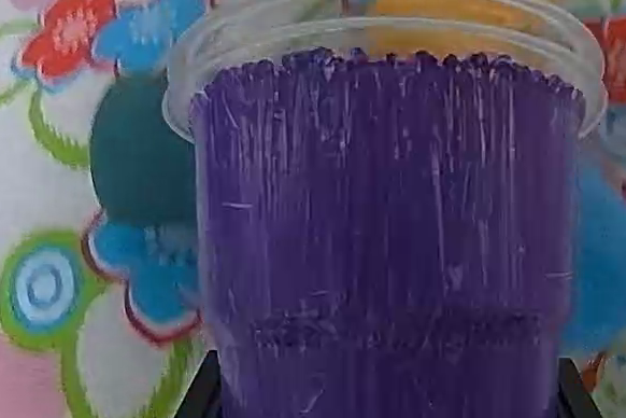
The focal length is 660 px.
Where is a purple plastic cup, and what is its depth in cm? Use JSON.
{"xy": [385, 209], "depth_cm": 8.5}
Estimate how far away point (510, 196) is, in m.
0.090
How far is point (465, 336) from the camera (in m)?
0.087
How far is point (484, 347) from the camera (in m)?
0.088
